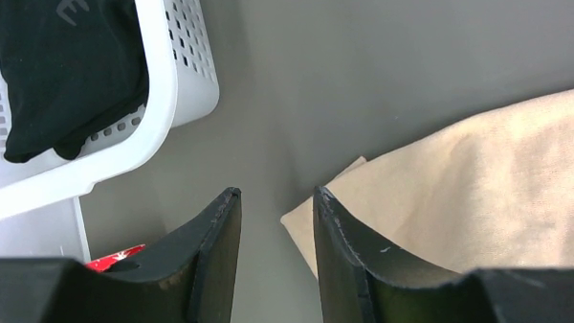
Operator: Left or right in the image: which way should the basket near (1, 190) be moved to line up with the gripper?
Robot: right
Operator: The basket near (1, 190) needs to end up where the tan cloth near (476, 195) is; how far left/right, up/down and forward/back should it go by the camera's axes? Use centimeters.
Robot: right by 24.9 cm; down by 0.1 cm; back by 1.6 cm
